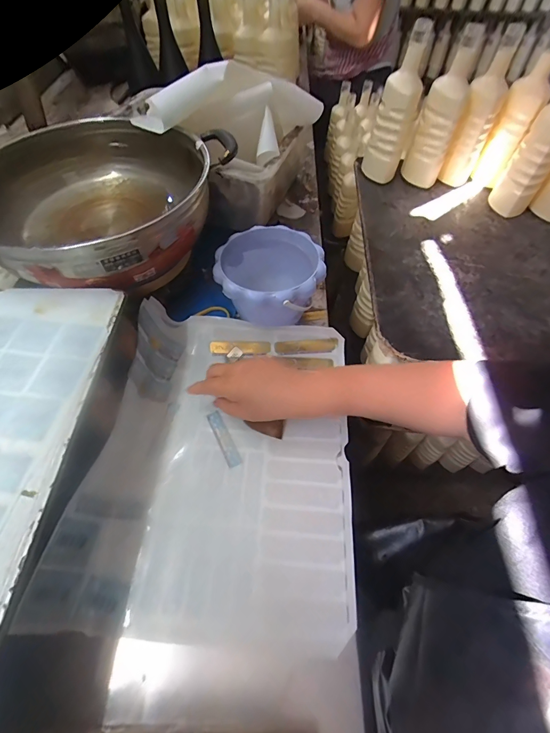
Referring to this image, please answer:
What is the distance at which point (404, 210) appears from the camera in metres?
0.716

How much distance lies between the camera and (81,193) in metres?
0.544

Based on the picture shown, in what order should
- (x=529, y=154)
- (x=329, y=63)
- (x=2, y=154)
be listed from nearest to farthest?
1. (x=2, y=154)
2. (x=529, y=154)
3. (x=329, y=63)

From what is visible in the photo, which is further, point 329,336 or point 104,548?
point 329,336

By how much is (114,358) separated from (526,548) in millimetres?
411

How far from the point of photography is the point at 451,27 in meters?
1.805

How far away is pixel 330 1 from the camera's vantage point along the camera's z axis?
1298mm

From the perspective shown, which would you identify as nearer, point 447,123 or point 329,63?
point 447,123

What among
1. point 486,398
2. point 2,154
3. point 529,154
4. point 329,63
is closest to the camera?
point 486,398

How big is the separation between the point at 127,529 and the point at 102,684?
13.6 centimetres

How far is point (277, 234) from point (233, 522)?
418mm

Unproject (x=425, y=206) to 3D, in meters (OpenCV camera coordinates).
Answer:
(0.322, -0.344, 0.729)

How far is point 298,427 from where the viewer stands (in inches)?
18.41

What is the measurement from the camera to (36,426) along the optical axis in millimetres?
335

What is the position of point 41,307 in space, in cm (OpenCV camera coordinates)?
(-28.8, -7.3, 41.8)

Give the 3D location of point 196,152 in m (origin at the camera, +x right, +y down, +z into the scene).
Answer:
(-0.117, -0.321, 0.509)

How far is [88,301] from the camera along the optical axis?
41.9 centimetres

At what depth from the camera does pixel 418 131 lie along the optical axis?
2.362 ft

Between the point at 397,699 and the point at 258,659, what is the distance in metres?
0.163

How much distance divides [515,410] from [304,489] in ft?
0.805

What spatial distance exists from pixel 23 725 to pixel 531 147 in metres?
1.056

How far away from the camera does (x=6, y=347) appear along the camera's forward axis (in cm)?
38.8

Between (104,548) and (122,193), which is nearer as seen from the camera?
(104,548)
